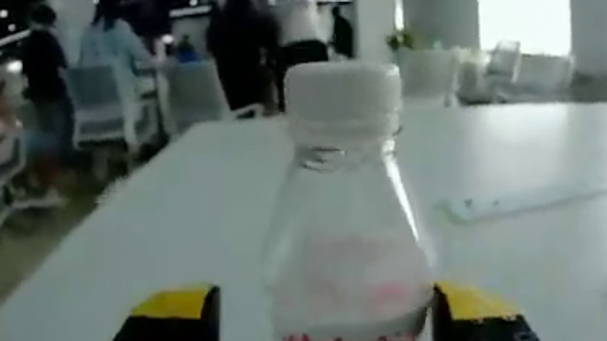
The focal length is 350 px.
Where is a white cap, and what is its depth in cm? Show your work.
Pixel: (343, 103)
Endpoints: (288, 103), (400, 103)
Size in the image = 400 - 288 = 112 px
Physical size ≈ 3.0 cm
Depth = focal length × physical size / size in the image = 350 × 3.0 / 112 = 9.4 cm
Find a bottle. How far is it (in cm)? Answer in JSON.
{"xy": [349, 255], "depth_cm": 8.5}
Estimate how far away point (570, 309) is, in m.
0.18
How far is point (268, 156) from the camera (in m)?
0.59
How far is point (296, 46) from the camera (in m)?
2.31
